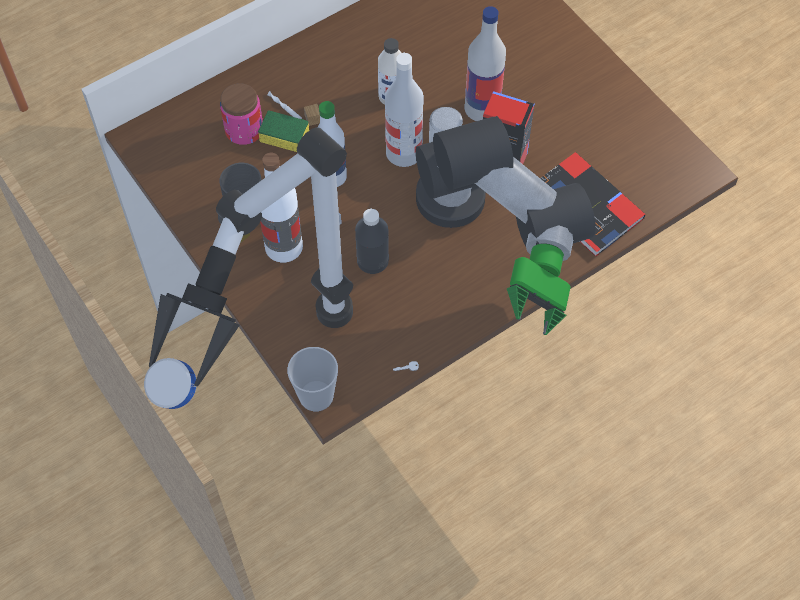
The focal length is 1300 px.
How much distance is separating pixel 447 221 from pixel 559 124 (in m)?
0.36

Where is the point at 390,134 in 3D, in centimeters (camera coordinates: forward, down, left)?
(263.3, -33.4, 1.9)

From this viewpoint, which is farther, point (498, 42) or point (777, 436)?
point (777, 436)

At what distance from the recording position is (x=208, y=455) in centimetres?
336.6

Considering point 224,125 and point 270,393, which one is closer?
point 224,125

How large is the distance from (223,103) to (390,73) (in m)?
0.35

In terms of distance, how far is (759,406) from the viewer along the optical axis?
3432 millimetres

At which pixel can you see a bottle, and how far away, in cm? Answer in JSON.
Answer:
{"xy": [281, 221], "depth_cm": 247.0}

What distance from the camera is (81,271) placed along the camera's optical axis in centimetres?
363.4

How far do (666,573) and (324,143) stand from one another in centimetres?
167.0

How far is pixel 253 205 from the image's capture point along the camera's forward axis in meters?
2.19

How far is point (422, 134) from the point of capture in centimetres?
266.9

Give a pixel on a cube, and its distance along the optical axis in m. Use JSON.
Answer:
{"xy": [312, 114], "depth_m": 2.742}

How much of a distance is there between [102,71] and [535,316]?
60.43 inches

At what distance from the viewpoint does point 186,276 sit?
337.8 centimetres

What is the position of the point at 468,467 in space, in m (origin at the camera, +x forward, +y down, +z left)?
(3.349, 0.430, -0.176)

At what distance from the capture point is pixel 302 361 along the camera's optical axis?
7.883 feet

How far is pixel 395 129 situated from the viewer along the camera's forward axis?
2.61m

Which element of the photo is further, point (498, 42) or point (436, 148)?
point (498, 42)
